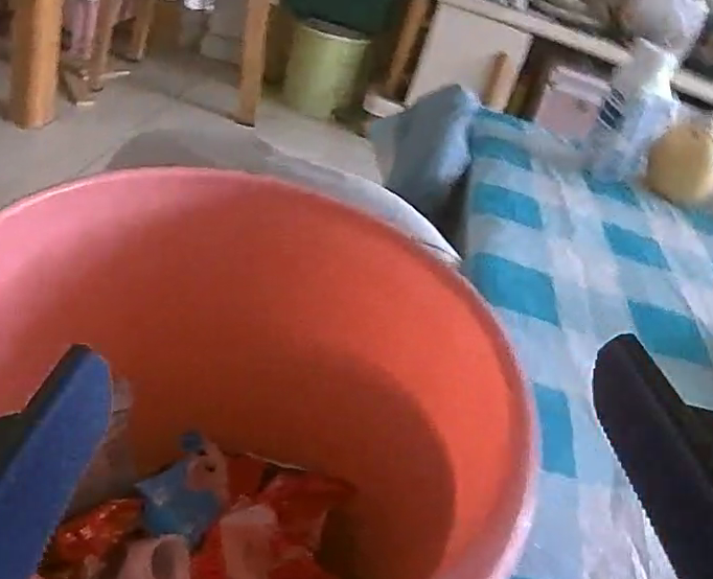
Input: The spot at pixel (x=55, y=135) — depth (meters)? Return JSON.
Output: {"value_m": 1.247}
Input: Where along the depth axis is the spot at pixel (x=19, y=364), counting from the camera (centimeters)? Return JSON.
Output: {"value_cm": 23.7}
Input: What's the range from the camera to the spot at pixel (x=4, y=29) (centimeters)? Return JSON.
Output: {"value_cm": 116.3}
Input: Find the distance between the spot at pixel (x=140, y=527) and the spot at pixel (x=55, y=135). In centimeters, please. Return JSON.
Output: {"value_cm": 119.3}
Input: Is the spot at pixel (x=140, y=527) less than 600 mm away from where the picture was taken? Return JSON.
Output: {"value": true}
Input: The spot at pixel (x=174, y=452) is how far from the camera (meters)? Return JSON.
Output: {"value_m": 0.326}
